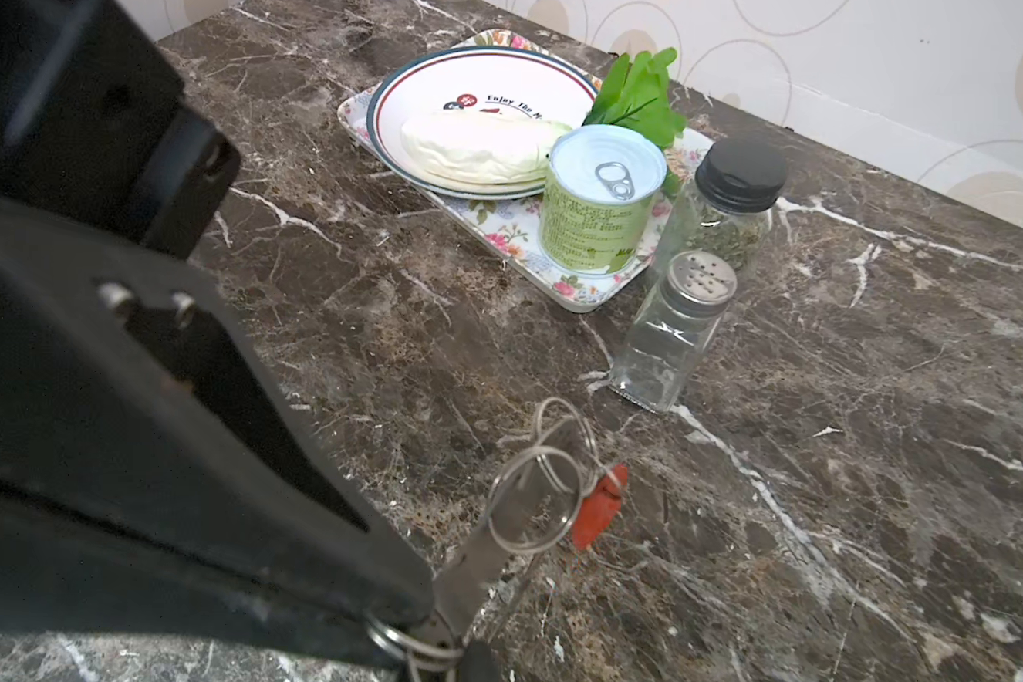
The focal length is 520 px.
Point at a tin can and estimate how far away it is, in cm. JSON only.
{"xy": [605, 176], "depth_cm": 33.3}
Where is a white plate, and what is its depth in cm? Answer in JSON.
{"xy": [502, 79], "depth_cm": 47.9}
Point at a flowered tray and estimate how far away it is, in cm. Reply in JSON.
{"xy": [502, 224], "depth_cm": 39.7}
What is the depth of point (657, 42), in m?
0.535
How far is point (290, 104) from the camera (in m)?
0.491
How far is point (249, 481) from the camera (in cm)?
7.1
